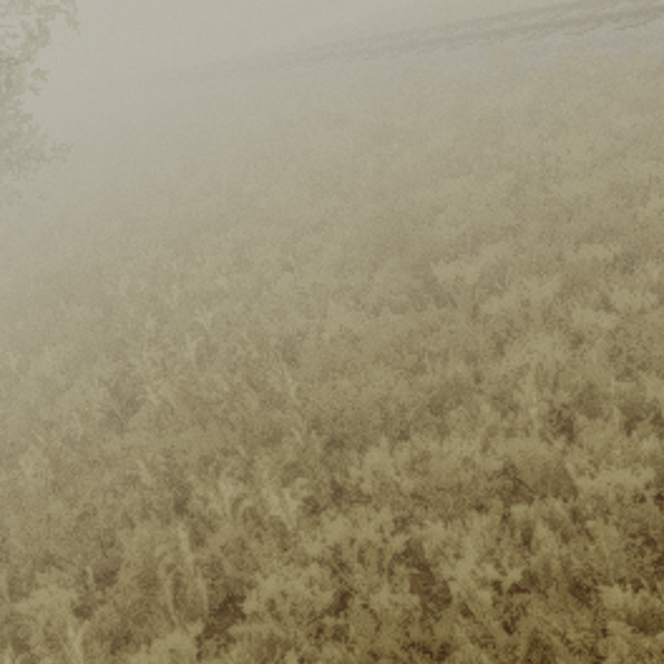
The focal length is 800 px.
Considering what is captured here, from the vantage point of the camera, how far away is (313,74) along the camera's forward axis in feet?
81.7

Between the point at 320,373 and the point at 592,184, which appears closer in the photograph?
the point at 320,373

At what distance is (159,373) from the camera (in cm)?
773

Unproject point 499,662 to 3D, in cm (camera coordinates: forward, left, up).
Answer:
(451, -87, -180)

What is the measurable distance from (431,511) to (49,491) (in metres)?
3.19

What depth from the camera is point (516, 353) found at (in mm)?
6619

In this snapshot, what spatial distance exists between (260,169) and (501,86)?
479cm

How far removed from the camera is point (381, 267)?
10.3 m

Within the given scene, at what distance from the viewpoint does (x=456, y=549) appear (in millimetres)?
5419

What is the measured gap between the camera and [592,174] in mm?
9783

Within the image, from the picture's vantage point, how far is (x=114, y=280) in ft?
37.5

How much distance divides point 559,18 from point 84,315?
44.5 ft

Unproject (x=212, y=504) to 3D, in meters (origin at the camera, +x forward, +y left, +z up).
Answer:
(5.92, 0.92, -1.29)

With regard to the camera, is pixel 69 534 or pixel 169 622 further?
pixel 69 534

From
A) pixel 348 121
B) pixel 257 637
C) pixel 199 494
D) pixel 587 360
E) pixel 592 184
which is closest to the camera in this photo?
pixel 257 637

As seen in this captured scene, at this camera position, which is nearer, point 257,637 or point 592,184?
point 257,637

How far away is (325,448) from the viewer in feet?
21.4

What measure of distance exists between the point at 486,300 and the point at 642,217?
1.74 metres

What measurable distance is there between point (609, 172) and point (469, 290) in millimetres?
2369

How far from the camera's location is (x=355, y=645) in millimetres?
4343

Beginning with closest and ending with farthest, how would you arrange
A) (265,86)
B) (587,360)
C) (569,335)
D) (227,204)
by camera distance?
(587,360), (569,335), (227,204), (265,86)
